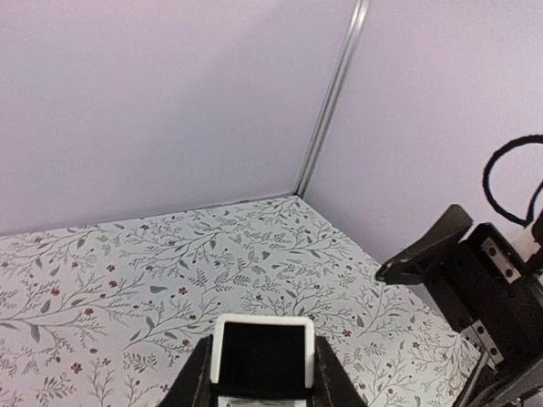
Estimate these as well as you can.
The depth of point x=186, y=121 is 631 mm.
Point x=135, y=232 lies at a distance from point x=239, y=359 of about 605 mm.
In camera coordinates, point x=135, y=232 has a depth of 617 mm.
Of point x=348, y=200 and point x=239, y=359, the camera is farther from point x=348, y=200.
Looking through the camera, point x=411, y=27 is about 658 mm away.
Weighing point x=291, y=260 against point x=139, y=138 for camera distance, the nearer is point x=139, y=138.
